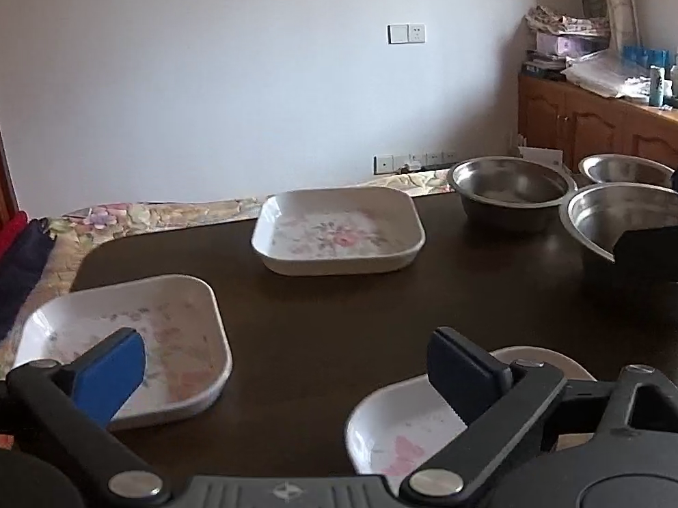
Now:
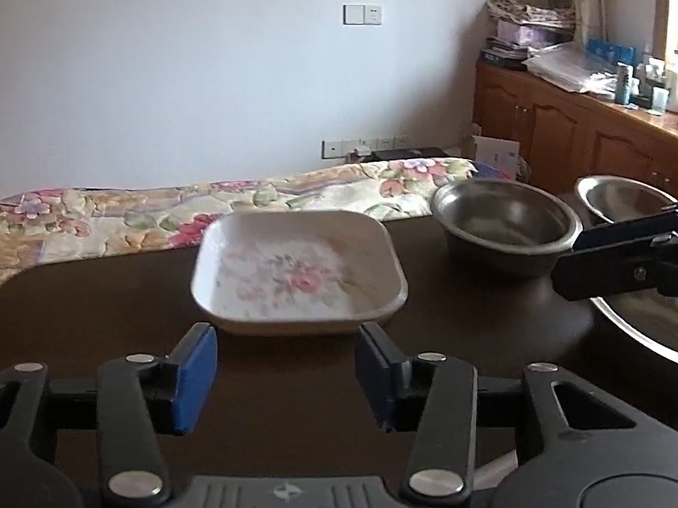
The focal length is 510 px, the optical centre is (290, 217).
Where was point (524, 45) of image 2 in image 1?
[562, 55]
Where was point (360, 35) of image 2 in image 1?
[405, 54]
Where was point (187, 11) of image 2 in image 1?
[240, 36]
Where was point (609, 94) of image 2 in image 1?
[644, 97]
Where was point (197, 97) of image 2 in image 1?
[252, 117]
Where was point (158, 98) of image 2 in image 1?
[216, 119]
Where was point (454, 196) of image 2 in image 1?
[469, 172]
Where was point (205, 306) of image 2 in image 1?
[265, 254]
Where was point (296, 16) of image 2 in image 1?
[344, 37]
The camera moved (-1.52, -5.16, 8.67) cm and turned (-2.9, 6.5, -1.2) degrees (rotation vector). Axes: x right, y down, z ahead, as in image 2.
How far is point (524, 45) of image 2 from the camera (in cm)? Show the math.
Same point in image 1: (562, 55)
Lens distortion: too large to triangulate
Estimated depth: about 193.0 cm
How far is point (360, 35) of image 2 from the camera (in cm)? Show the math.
Same point in image 1: (405, 54)
Lens distortion: too large to triangulate
Estimated depth: about 207.0 cm
